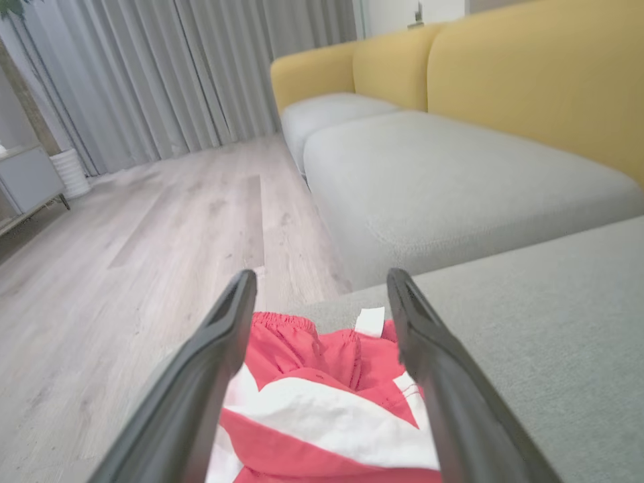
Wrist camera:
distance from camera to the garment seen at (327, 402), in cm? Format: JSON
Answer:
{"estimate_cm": 19.4}
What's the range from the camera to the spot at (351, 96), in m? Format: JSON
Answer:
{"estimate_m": 2.222}
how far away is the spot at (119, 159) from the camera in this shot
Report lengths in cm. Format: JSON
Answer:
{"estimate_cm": 335.7}
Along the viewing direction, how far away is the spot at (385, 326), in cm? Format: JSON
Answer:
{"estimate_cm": 31.5}
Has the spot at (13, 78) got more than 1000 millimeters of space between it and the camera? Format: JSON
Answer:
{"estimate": true}
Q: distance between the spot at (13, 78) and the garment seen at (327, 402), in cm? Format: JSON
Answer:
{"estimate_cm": 338.1}
